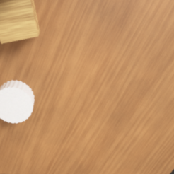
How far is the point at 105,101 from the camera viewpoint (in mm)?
242

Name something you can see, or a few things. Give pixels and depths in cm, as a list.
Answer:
- block (15, 17): 17.8 cm
- cap (13, 102): 20.9 cm

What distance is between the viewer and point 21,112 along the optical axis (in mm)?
213

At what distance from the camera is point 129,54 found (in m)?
0.229

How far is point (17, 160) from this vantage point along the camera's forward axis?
0.253m

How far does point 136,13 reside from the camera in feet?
0.716

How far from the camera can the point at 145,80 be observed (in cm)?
24.1
